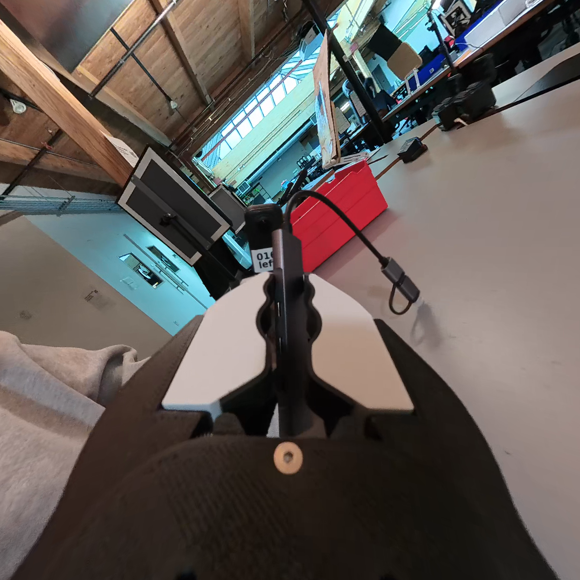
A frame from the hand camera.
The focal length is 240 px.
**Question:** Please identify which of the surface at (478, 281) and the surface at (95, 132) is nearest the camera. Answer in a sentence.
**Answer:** In the comparison between the surface at (478, 281) and the surface at (95, 132), the closer to the camera is the surface at (478, 281).

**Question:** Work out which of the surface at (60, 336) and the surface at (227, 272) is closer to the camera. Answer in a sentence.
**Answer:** Of the surface at (60, 336) and the surface at (227, 272), the shallower in depth is the surface at (227, 272).

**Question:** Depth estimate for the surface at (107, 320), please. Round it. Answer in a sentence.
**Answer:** The camera is separated from the surface at (107, 320) by 372 centimeters.

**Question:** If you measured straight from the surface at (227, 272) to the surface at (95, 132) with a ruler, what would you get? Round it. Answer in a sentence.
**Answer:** The estimated distance from the surface at (95, 132) to the surface at (227, 272) is 159 centimeters.

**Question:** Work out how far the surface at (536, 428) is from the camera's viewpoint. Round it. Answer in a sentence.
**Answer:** The estimated depth of the surface at (536, 428) from the camera is 12 centimeters.

